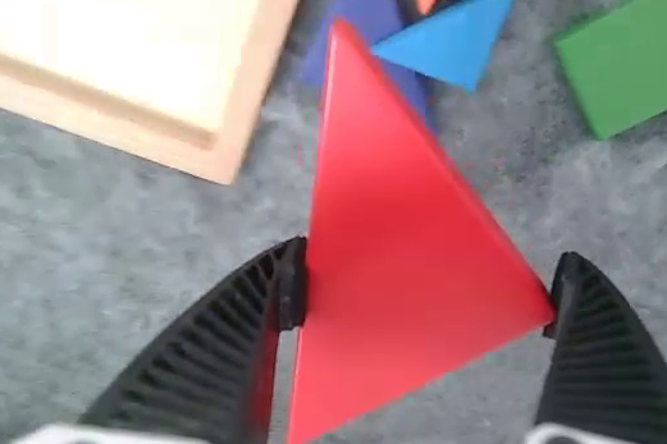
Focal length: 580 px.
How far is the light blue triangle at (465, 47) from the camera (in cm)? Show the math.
Actual span ≈ 2.2 cm
Edges: (443, 6), (481, 76)
Apparent span = √((481 - 443)² + (76 - 6)²) = 80 px
Distance = focal length · actual span / apparent span = 580 · 2.2 / 80 = 15.9 cm
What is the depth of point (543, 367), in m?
0.216
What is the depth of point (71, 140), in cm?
18.2
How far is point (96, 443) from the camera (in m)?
0.072
